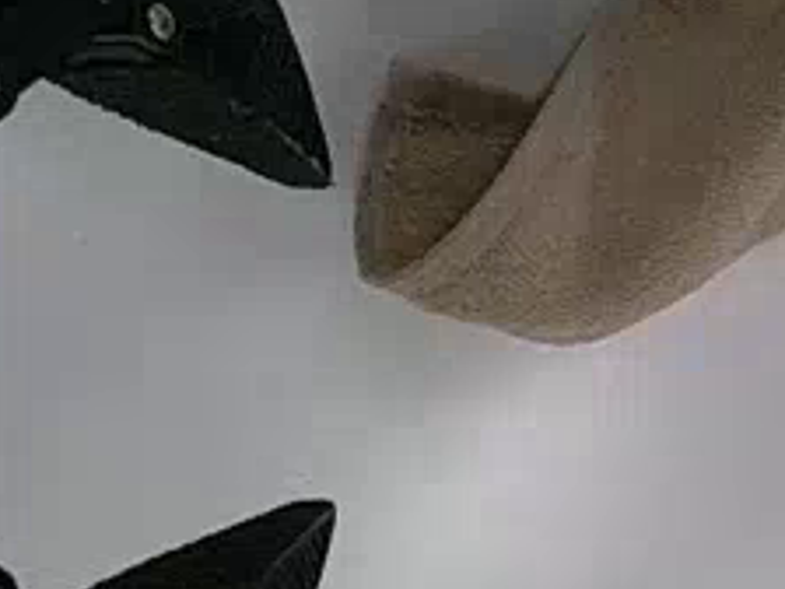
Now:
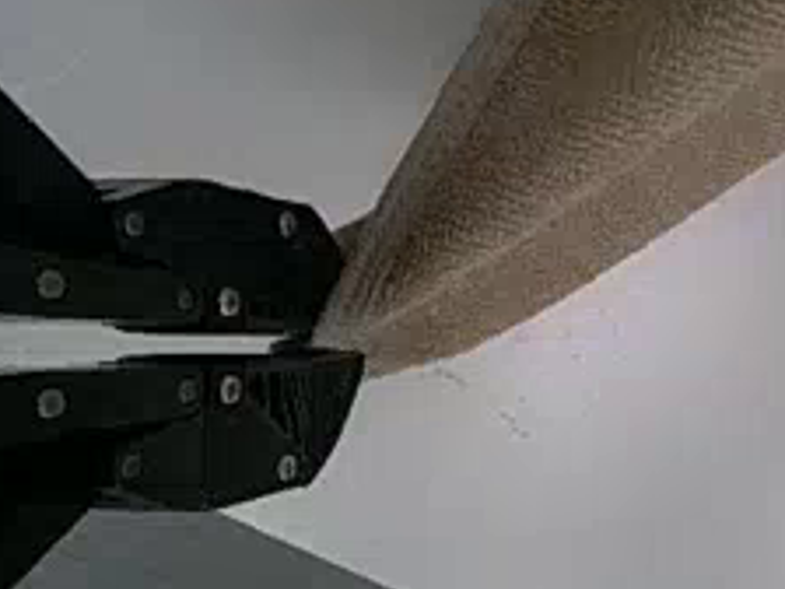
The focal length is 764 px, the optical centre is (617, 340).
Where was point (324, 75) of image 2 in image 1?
[114, 470]
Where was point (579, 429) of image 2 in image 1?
out of view
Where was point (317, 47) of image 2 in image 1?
[104, 449]
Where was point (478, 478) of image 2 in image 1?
out of view
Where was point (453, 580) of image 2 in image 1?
out of view
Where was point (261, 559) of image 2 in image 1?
out of view
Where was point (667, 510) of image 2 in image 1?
out of view
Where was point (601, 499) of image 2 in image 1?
out of view
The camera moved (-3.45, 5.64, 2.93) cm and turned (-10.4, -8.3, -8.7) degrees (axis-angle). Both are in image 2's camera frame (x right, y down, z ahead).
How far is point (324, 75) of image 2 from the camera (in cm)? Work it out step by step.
In image 1: (114, 470)
Lens distortion: small
Corrected for the turn = (114, 470) rotated by (10.4, 8.3, 8.7) degrees = (259, 263)
Shift in y = 263 - 75 = 188 px
Pixels from centre = 263 - 340 = -77 px
Depth = (focal length × move down - pixels from centre × move ahead) / shift = (764 × 5.64 - (-77) × 2.93) / 188 = (4308.96 - (-225.61)) / 188 = 4534.57 / 188 = 24.1 cm
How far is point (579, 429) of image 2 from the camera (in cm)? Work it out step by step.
In image 1: out of view, so can't triangulate
Estimated depth ≈ 36.4 cm
